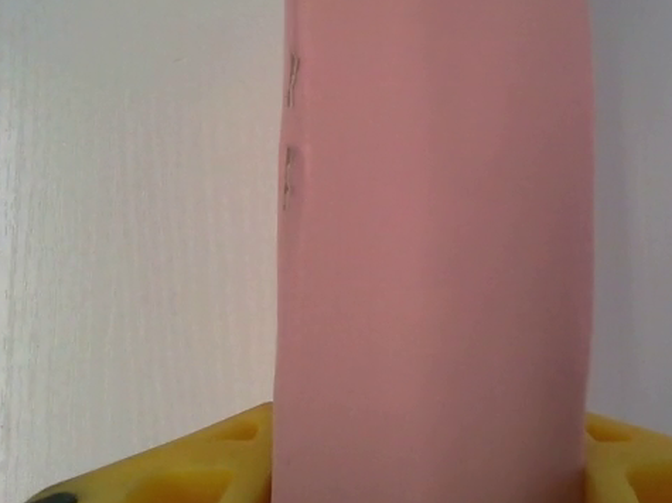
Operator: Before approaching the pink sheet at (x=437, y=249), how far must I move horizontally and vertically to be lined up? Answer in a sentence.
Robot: 0.1 centimeters to the right and 4.2 centimeters up should do it.
